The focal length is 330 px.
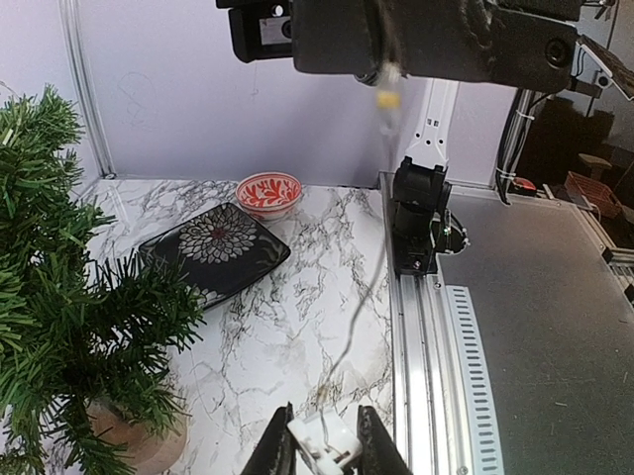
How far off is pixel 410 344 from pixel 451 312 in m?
0.087

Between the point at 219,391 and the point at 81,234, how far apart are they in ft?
0.807

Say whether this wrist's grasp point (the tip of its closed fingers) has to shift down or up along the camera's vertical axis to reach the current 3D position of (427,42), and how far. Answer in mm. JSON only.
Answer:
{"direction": "up", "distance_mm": 94}

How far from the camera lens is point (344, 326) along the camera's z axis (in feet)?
1.409

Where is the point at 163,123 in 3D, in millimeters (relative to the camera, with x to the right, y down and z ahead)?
(-382, -290, 705)

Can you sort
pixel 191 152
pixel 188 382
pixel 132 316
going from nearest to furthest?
pixel 132 316 → pixel 188 382 → pixel 191 152

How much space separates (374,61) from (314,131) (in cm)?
66.3

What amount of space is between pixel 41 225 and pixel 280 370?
30.6 cm

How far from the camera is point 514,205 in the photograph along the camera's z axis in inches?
26.45

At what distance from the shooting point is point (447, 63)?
0.061 metres

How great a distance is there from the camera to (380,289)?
478 mm

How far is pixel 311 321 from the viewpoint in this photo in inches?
17.04

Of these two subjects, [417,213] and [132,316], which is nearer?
[132,316]

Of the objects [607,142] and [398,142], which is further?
[607,142]

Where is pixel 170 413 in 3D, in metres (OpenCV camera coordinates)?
(-0.090, 0.100, 0.166)

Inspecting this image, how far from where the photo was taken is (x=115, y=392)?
0.577 feet

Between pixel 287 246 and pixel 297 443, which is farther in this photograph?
pixel 287 246

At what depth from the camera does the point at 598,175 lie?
1.302 metres

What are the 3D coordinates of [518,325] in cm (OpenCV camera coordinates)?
(29.1, 12.1, 43.0)

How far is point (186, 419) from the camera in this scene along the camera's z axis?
0.320 meters

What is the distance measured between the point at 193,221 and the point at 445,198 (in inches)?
16.38

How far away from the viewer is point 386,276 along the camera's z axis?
0.497 metres

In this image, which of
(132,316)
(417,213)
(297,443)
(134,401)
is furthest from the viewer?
(417,213)

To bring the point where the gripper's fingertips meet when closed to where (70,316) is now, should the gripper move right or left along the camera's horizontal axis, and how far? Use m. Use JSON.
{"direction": "left", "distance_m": 0.113}

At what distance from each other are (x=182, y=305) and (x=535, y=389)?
0.426 meters

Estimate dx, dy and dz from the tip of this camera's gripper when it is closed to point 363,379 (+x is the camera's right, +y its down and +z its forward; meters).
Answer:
(0.046, 0.106, 0.277)

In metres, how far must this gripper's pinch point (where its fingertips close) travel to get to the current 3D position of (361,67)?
0.096
